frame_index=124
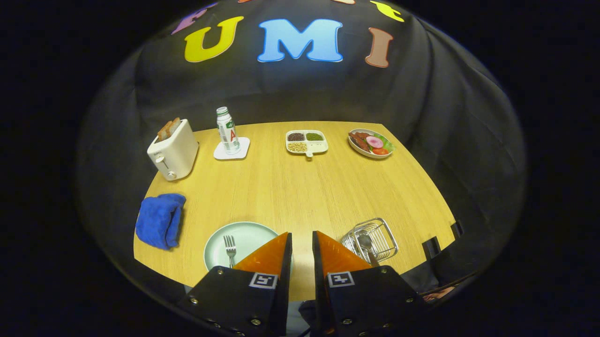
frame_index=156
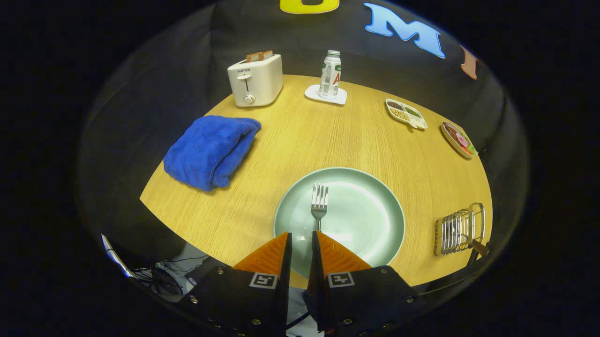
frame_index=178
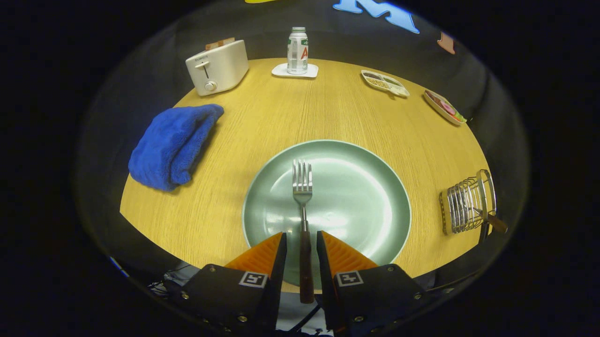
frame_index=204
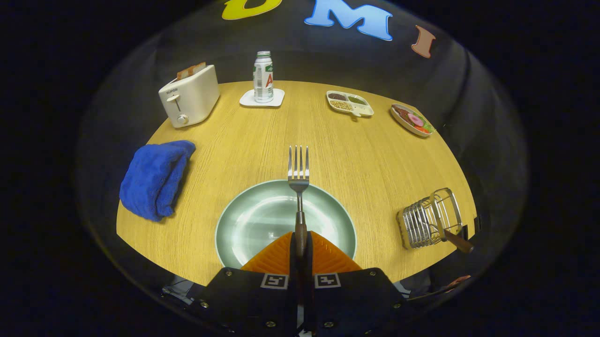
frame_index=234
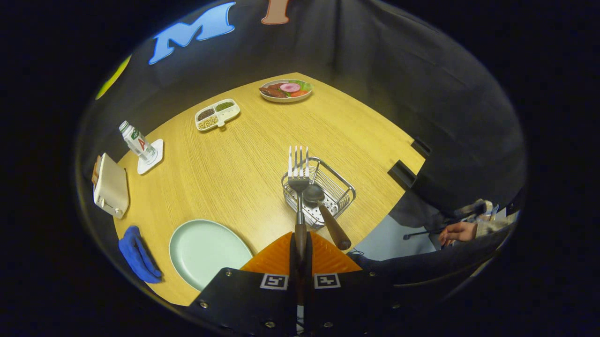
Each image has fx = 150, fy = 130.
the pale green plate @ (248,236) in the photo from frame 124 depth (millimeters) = 293
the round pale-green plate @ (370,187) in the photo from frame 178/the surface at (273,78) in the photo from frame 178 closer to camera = round pale-green plate @ (370,187) in the photo from frame 178
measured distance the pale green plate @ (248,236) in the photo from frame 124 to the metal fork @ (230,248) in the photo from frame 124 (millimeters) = 56
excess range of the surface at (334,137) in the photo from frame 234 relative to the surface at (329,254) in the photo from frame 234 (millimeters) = 311
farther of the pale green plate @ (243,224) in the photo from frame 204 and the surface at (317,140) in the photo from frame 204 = surface at (317,140) in the photo from frame 204
